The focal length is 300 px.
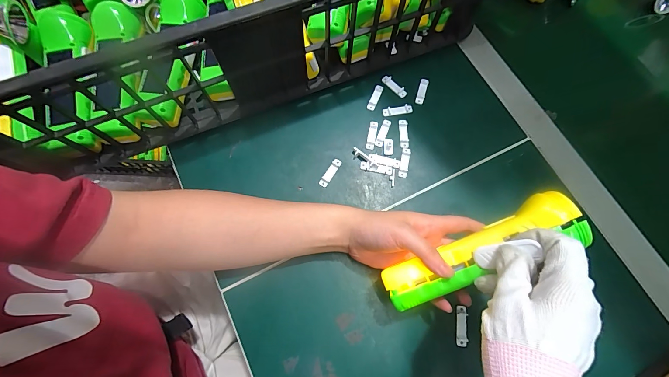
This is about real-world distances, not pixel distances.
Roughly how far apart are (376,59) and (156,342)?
15.37 inches

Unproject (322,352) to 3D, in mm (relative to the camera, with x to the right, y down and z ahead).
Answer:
(-11, 160, 290)

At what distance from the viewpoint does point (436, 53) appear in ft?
1.296

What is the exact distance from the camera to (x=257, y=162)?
1.134 ft

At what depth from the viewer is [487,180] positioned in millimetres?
349

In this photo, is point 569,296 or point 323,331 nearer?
point 569,296

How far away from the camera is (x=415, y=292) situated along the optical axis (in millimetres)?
251

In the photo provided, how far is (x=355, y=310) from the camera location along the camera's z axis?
11.86 inches

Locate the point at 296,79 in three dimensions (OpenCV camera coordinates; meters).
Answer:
(-0.045, -0.128, 0.351)

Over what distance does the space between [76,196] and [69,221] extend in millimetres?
20

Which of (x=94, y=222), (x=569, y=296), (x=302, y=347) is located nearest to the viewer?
(x=569, y=296)

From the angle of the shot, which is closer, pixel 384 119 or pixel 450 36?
pixel 384 119

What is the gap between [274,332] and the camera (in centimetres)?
29.6

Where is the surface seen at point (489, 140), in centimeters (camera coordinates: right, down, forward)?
(18.9, -5.8, 36.2)

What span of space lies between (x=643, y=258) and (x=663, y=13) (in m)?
0.398

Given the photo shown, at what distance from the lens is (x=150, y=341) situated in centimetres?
26.2

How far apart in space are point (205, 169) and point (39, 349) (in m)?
0.203

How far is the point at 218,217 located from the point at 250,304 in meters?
0.101

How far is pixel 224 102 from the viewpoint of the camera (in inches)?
14.01

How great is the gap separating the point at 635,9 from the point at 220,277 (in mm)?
725

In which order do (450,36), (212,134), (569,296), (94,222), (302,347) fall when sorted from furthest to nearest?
(450,36) > (212,134) > (302,347) > (94,222) > (569,296)

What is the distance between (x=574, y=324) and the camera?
16.7 centimetres

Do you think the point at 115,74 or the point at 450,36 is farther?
the point at 450,36
